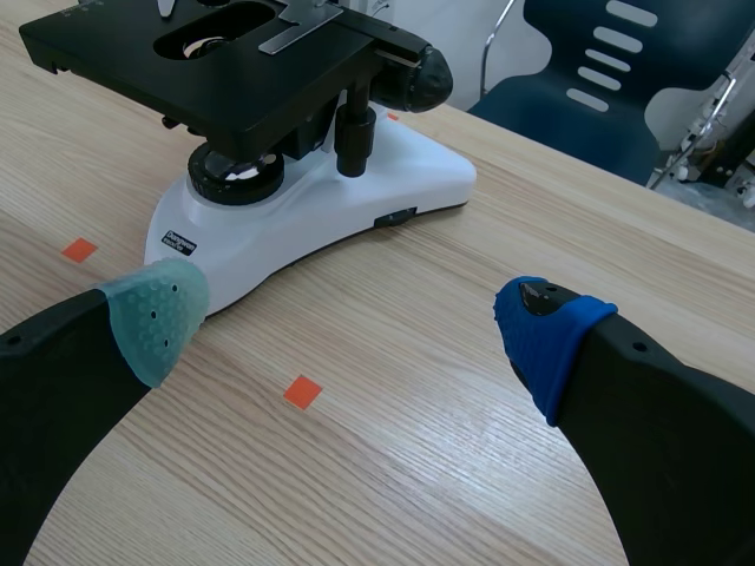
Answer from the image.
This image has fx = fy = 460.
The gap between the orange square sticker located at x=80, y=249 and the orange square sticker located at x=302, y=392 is 19.6 centimeters.
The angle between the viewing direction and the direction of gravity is 37 deg.
